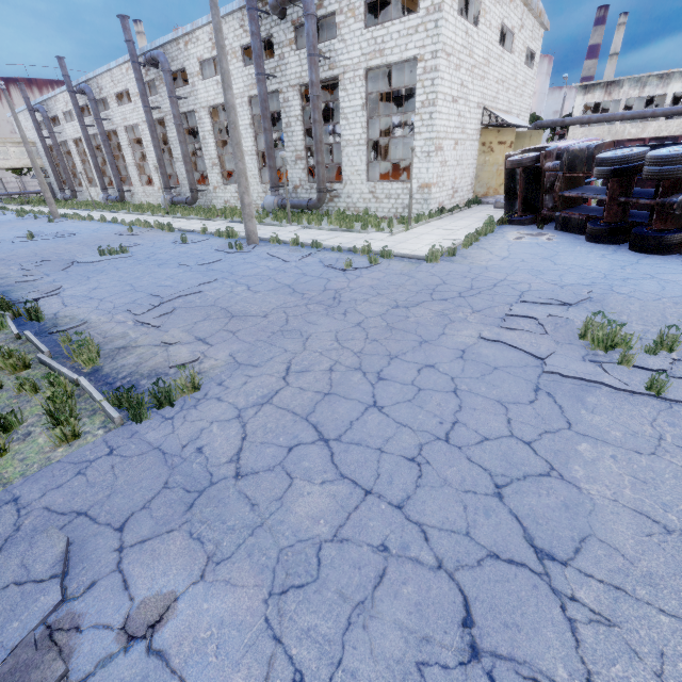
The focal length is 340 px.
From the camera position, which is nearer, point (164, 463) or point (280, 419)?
point (164, 463)

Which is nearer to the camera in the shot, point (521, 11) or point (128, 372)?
point (128, 372)

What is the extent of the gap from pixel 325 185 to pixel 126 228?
39.8ft

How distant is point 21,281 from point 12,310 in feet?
12.1

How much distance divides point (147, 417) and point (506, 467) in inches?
166

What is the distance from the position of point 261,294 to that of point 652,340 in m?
7.67

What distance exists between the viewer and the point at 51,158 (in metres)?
43.1

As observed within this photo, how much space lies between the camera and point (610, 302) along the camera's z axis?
22.6 feet

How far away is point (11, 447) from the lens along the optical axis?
402 cm

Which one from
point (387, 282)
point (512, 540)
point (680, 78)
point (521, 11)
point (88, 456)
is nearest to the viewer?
point (512, 540)

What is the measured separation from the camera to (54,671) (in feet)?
6.84

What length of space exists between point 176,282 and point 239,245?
3981mm

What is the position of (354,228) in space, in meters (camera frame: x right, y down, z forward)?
(0.63, -5.34, 16.20)

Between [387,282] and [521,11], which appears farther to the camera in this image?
[521,11]

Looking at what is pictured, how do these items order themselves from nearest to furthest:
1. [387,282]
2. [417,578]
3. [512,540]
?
[417,578] → [512,540] → [387,282]

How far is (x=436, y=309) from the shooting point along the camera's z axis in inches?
278

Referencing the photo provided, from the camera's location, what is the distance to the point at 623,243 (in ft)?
36.3

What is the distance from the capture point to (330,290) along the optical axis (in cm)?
847

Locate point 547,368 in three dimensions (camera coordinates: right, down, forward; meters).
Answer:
(2.87, 0.38, 4.74)

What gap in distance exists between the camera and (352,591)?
8.14 ft

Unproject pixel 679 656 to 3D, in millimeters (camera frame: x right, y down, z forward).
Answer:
(2062, 1926, 2078)

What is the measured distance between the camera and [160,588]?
8.41 feet

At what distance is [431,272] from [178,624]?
8.83 metres
